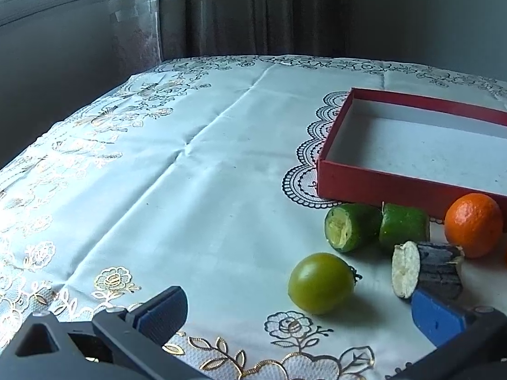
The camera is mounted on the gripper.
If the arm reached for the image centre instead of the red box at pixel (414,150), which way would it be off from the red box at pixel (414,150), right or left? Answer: left
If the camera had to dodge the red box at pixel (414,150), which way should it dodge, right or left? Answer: left
